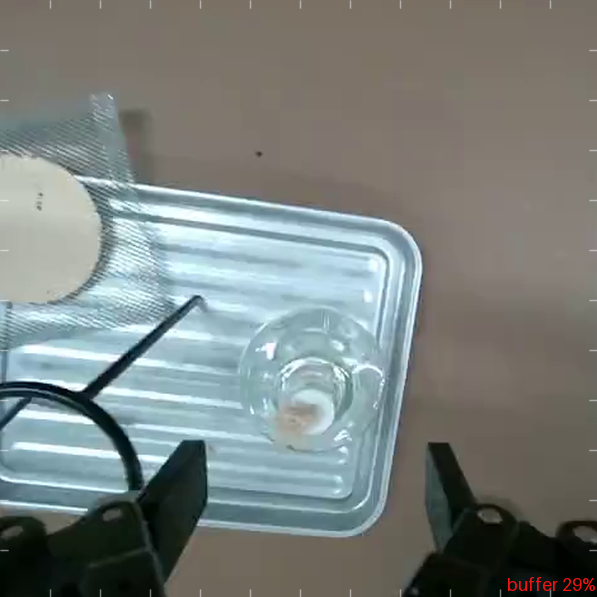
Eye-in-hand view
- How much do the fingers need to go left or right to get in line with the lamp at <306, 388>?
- Left 0.4 inches.
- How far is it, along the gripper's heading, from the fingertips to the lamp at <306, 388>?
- 2.6 inches.
